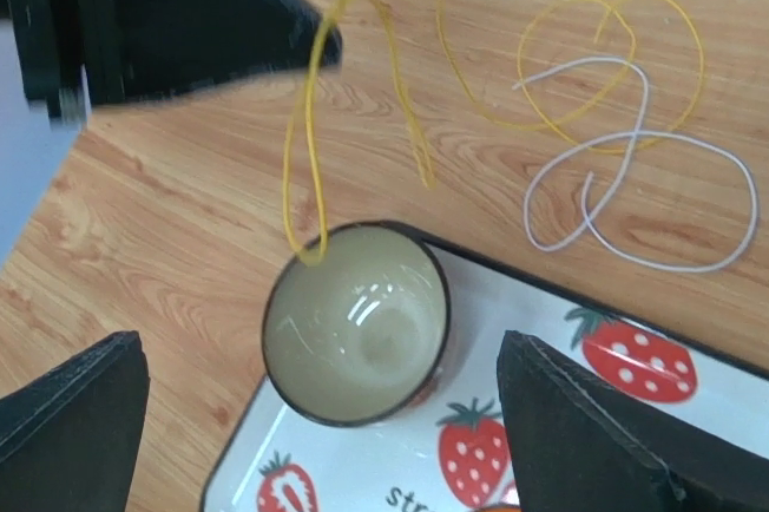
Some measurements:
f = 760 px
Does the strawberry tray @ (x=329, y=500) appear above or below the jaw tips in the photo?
below
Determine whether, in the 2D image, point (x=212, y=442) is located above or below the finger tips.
below
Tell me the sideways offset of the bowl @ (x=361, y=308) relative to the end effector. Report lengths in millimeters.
right 27 mm
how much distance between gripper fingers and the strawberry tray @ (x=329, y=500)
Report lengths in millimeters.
384 mm
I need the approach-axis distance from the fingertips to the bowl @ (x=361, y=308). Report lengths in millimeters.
227 mm
